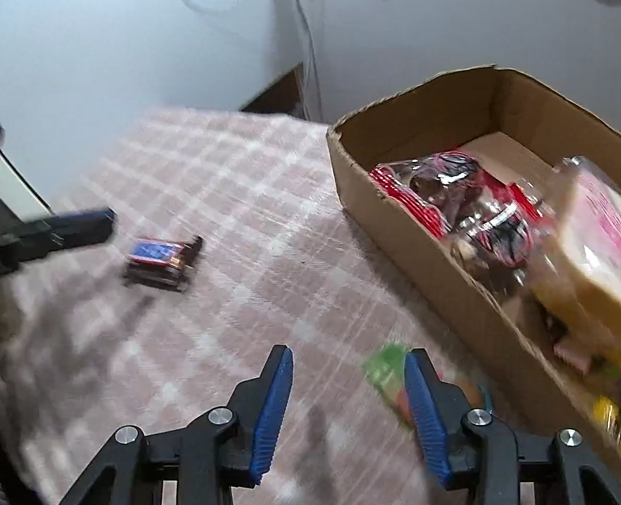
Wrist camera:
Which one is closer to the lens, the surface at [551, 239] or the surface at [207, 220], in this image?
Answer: The surface at [551, 239] is in front.
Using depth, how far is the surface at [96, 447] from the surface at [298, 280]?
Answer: 18.7 cm
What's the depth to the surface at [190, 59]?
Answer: Roughly 46.2 cm from the viewpoint.
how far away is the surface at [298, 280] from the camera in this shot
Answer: The depth is 19.4 cm.
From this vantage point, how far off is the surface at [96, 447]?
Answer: Its depth is about 15.4 cm.
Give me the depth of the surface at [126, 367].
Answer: Around 18.5 cm.
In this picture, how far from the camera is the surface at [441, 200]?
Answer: About 16.1 cm.
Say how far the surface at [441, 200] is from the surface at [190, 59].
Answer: It comes to 51.6 cm.
